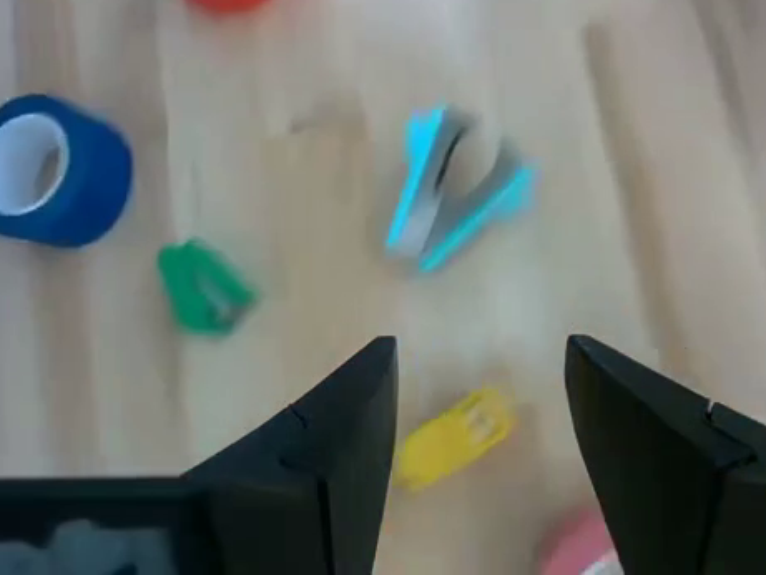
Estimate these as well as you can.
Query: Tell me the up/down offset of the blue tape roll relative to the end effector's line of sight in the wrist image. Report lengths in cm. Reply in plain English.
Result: The blue tape roll is 0.6 cm up.
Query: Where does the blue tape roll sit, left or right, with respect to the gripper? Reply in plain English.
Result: For the blue tape roll, it's left.
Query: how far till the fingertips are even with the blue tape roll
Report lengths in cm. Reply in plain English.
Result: About 10.9 cm, forward only.
